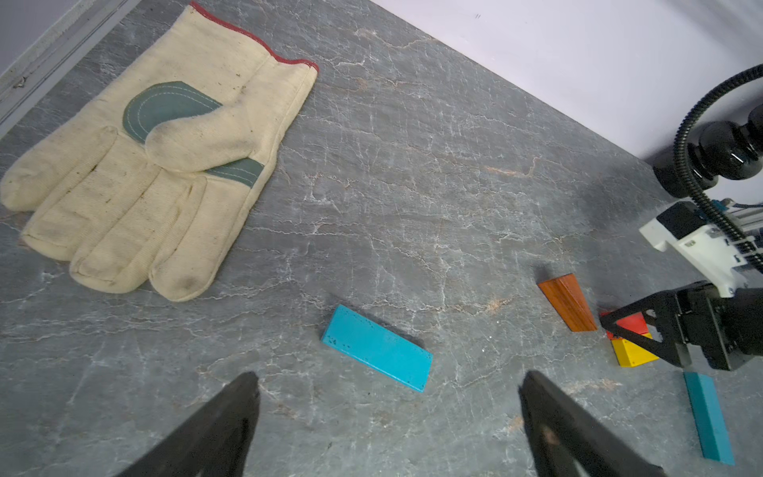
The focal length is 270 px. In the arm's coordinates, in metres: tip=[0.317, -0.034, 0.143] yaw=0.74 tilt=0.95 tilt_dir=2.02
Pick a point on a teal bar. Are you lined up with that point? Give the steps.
Teal bar: at (353, 335)
Where the gripper would land if lowered straight down: (321, 375)
Error right in the image: about 0.020 m
Error up in the image: about 0.026 m
Image right, in the arm's axes = (cos(yaw), sin(yaw)) = (cos(0.74), sin(0.74)) = (0.738, 0.674)
Image up, in the arm's axes = (-sin(yaw), cos(yaw)) = (-0.674, 0.738)
Move = error right * image right + error up * image up = 0.020 * (0.738, 0.674) + 0.026 * (-0.674, 0.738) = (-0.003, 0.033) m
Goal = tip + move = (0.317, -0.034) + (-0.003, 0.033) = (0.314, -0.001) m
Length of the move = sqrt((-0.003)^2 + 0.033^2) = 0.033 m
Lined up (within 0.02 m)? 0.033 >= 0.02, so no
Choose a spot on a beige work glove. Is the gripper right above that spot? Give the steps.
Beige work glove: at (141, 183)
Where the gripper would land if lowered straight down: (321, 375)
Error right in the image: about -0.143 m
Error up in the image: about 0.120 m
Image right, in the arm's axes = (cos(yaw), sin(yaw)) = (cos(0.74), sin(0.74)) = (0.738, 0.674)
Image up, in the arm's axes = (-sin(yaw), cos(yaw)) = (-0.674, 0.738)
Move = error right * image right + error up * image up = -0.143 * (0.738, 0.674) + 0.120 * (-0.674, 0.738) = (-0.186, -0.008) m
Goal = tip + move = (0.317, -0.034) + (-0.186, -0.008) = (0.131, -0.042) m
Length of the move = sqrt((-0.186)^2 + (-0.008)^2) = 0.186 m
Lined up (within 0.02 m)? 0.186 >= 0.02, so no
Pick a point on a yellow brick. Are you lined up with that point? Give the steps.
Yellow brick: at (632, 355)
Where the gripper would land if lowered straight down: (321, 375)
Error right in the image: about 0.355 m
Error up in the image: about 0.015 m
Image right, in the arm's axes = (cos(yaw), sin(yaw)) = (cos(0.74), sin(0.74)) = (0.738, 0.674)
Image up, in the arm's axes = (-sin(yaw), cos(yaw)) = (-0.674, 0.738)
Move = error right * image right + error up * image up = 0.355 * (0.738, 0.674) + 0.015 * (-0.674, 0.738) = (0.252, 0.250) m
Goal = tip + move = (0.317, -0.034) + (0.252, 0.250) = (0.569, 0.216) m
Length of the move = sqrt(0.252^2 + 0.250^2) = 0.355 m
Lined up (within 0.02 m)? 0.355 >= 0.02, so no
